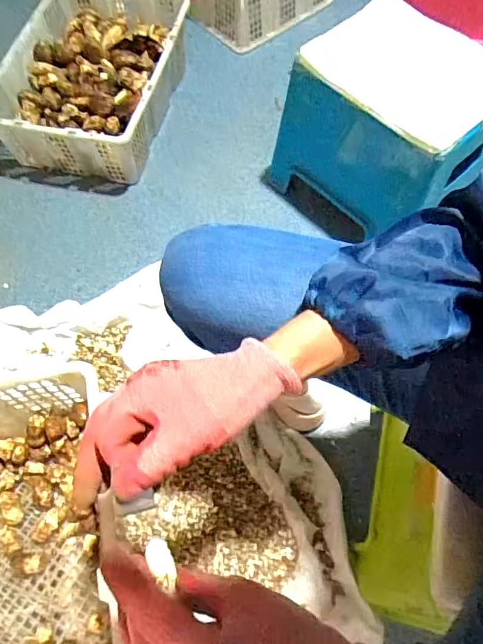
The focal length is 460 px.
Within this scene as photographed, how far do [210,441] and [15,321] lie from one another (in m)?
0.73

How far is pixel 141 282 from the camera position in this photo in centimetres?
91.0

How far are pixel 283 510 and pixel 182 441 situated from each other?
53.5cm

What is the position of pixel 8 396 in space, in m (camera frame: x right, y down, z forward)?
(-0.279, 0.089, 0.541)

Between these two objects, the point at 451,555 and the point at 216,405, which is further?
the point at 451,555

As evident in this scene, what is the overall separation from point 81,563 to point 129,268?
55.7 centimetres

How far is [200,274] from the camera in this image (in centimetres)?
38.8

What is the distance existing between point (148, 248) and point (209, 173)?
0.792 feet

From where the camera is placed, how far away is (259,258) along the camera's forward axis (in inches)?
15.24

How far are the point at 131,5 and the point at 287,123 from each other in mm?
512

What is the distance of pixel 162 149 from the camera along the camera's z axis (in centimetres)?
105.6

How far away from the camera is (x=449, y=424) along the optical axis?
39.3cm

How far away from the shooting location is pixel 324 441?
80.9cm

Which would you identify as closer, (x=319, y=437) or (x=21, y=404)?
(x=21, y=404)

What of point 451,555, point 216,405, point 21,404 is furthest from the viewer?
point 21,404

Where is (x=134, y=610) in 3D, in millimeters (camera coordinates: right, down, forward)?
(-56, 151, 240)

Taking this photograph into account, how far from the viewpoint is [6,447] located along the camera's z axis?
0.58 meters

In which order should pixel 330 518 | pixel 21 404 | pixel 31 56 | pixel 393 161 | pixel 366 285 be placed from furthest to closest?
pixel 31 56, pixel 393 161, pixel 330 518, pixel 21 404, pixel 366 285

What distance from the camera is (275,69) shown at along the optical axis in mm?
1158

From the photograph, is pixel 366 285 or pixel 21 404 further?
pixel 21 404

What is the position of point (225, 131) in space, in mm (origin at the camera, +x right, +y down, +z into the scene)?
(-39, -455, 1086)

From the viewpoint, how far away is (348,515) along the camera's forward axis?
0.76 meters

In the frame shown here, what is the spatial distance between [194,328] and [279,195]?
66.9 centimetres
